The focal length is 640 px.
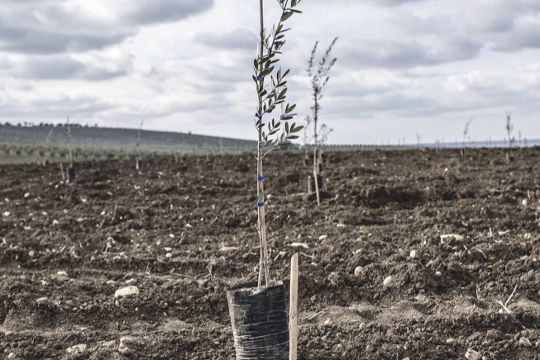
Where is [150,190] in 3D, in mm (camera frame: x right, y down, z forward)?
(-2460, 224, 13118)

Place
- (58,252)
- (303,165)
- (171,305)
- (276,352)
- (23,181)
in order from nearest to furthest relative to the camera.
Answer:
(276,352)
(171,305)
(58,252)
(23,181)
(303,165)

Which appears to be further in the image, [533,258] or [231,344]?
[533,258]

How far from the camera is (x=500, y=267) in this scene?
5.93 meters

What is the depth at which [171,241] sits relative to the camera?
8373 mm

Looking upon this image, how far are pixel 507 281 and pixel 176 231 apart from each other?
4824mm

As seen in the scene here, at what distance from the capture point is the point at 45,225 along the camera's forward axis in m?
9.60

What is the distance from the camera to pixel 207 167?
20.6m

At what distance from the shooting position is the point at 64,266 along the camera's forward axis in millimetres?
7248

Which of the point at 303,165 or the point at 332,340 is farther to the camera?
the point at 303,165

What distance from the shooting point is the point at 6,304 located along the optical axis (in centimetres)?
563

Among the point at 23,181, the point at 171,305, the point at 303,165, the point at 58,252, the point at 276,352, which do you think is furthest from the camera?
the point at 303,165

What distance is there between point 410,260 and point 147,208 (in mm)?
5554

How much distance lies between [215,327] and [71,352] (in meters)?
1.13

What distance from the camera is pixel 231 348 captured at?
176 inches

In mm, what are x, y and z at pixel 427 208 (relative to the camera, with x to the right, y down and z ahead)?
(2283, 412, 9323)

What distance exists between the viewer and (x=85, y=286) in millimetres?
6159

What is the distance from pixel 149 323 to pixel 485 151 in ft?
79.2

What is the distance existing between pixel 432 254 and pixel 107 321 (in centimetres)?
320

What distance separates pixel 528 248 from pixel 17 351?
4946mm

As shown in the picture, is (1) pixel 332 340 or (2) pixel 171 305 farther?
(2) pixel 171 305

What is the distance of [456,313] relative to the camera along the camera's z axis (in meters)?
5.00

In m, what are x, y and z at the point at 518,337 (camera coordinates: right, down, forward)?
(1.74, 1.10, 4.46)
